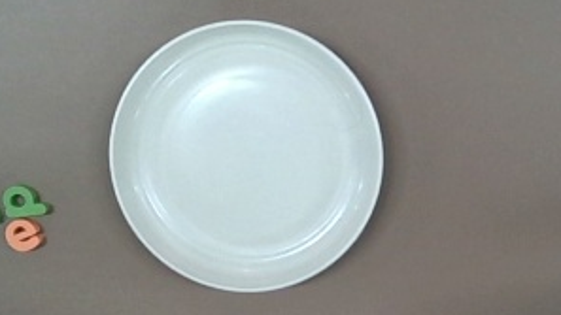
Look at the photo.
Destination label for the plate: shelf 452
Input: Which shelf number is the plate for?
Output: The plate is for shelf 452.
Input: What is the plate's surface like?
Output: Plain and glossy
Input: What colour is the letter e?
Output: The letter e is orange.
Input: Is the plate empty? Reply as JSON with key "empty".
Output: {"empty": true}
Input: Find the true width of the beige plate at pixel (244, 155). (in inches) A rough figure will do.
Output: around 8 inches
